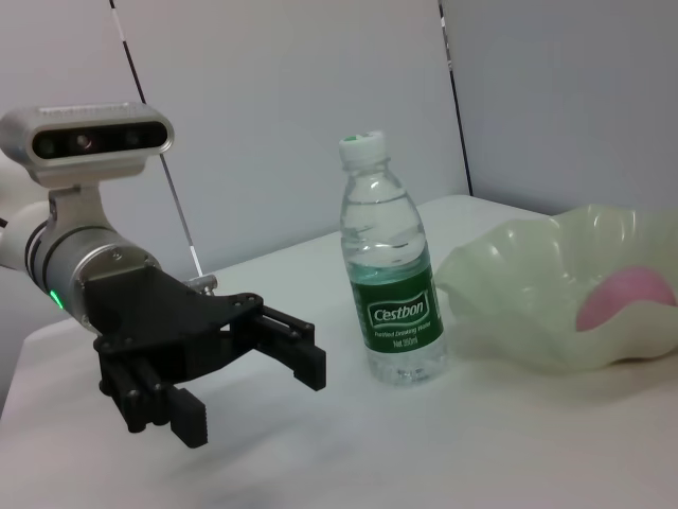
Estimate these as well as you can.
### Give me the range from the camera to the point at (495, 68).
78.9 centimeters.

### What is the depth value of the point at (77, 143)?
32.8 centimeters.

### How far off is the point at (101, 249) from whoever took this picture?
36.2 centimeters.

